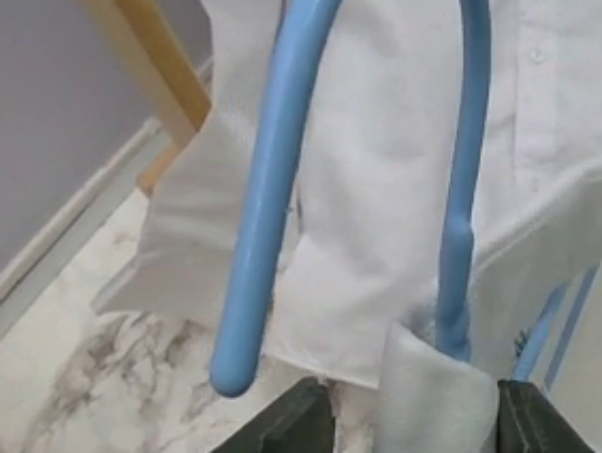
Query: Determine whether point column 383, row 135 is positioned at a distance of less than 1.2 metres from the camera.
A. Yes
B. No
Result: A
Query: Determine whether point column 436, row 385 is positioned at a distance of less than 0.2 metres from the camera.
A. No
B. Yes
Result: B
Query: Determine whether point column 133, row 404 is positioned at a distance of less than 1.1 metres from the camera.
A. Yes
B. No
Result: A
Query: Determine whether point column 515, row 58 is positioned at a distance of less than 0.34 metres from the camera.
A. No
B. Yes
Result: A
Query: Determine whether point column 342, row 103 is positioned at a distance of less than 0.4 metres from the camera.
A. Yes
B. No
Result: B
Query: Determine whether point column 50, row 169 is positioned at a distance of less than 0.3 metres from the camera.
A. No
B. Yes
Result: A
